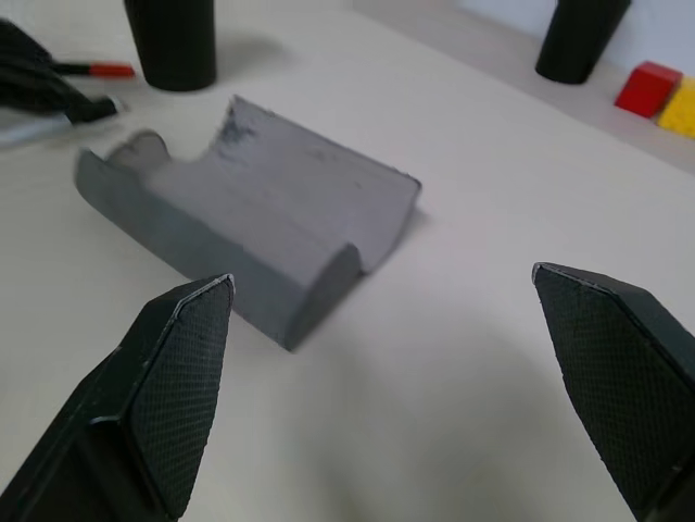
- What's the camera depth reading for point (361, 159), in centimeters? Tell me briefly.
- I'd estimate 26.4 centimetres.
- How much distance separates the camera from point (268, 247), in centimeters? Tell me briefly.
- I'd say 23.4 centimetres.
- Say how much deeper point (33, 151) sits than point (209, 390). Measure in centimeters. Tell me briefly.
- It's 19.2 centimetres farther away.
- What is the distance between the camera and point (399, 251), in centimeters? Tell me briefly.
- It's roughly 24.2 centimetres from the lens.
- I want to know how far the case at (256, 234) is from the camera. Measure in centimeters. Tell me briefly.
- That's 24.0 centimetres.
